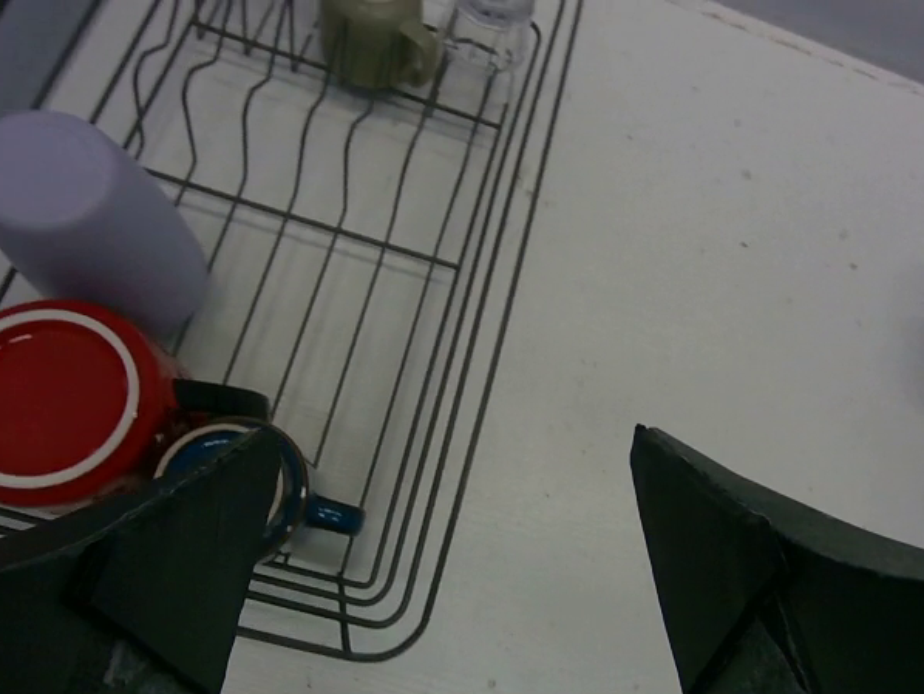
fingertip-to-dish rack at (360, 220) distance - 27.9 cm.
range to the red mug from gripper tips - 16.4 cm.
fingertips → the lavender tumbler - 18.6 cm.
